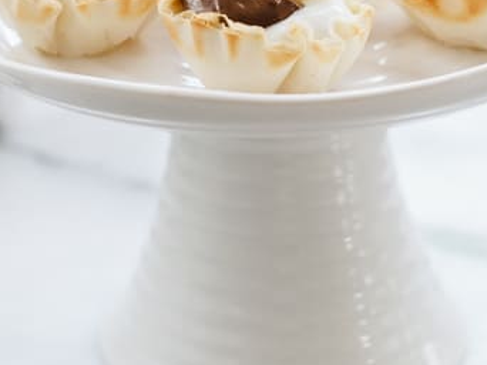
The straight-line distance between the mini phyllo tart shell at 272,46 and the white cake stand at 279,197 is 2.2 inches.
The distance from the camera to the mini phyllo tart shell at 272,46 comes out to 22.5 inches.
In real life, the mini phyllo tart shell at 272,46 is about 1.6 inches long.
Relative to the camera, the white cake stand at 279,197 sits at a depth of 24.2 inches.
